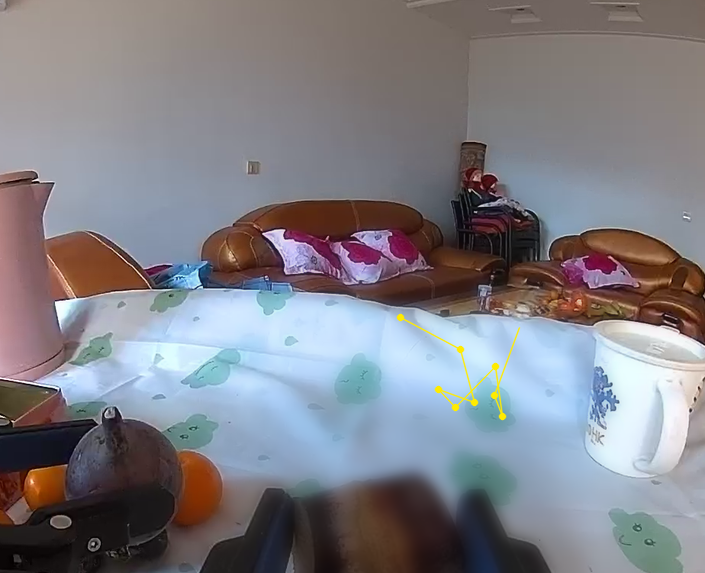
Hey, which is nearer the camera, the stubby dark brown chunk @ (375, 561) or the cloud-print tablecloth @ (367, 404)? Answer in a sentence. That's the stubby dark brown chunk.
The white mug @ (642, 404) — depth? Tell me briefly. Around 0.26 meters.
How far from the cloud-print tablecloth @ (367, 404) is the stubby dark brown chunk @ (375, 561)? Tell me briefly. 0.30 meters or so.
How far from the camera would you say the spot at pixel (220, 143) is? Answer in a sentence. The spot at pixel (220, 143) sits about 2.83 meters away.
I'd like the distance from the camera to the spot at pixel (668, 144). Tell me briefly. Maybe 3.26 meters.
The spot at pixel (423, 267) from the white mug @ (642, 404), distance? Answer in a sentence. It comes to 3.00 meters.
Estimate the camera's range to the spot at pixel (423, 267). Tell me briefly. 3.24 meters, roughly.
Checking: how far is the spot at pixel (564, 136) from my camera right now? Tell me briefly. Around 3.92 meters.
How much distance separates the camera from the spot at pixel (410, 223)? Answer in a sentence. I'd estimate 3.66 meters.
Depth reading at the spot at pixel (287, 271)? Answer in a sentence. It's about 2.45 meters away.
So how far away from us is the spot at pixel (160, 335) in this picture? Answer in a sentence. It's 0.49 meters away.
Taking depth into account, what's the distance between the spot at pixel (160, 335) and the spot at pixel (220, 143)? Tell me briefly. Estimated: 2.61 meters.
